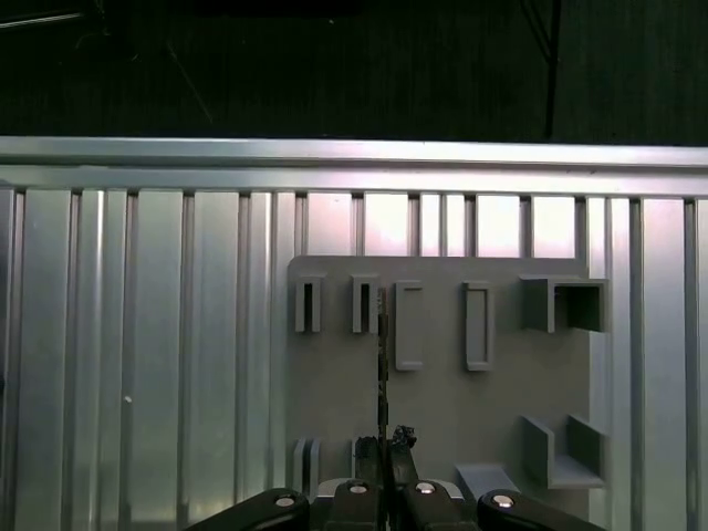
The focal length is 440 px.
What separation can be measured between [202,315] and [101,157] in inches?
5.19

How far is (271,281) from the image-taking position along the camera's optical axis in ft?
1.00

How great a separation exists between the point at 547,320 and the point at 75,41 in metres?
1.31

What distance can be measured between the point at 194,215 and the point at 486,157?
20.9 centimetres

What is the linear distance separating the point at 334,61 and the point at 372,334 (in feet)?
3.26

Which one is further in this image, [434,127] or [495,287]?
[434,127]

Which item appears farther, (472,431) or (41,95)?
(41,95)

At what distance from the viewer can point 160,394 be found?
30.0 cm

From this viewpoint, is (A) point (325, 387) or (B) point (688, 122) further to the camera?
(B) point (688, 122)

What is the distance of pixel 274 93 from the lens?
1099mm

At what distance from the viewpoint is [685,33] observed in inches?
45.45

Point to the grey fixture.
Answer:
(443, 398)

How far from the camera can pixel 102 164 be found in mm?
310

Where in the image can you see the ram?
[382, 354]

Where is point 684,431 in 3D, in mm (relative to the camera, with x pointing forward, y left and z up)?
(306, -234, -113)

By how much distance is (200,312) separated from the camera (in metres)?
0.30

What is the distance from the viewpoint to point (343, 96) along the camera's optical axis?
110.3 cm

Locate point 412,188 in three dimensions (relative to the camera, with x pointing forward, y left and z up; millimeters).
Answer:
(307, -42, 58)

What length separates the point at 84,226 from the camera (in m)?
0.30
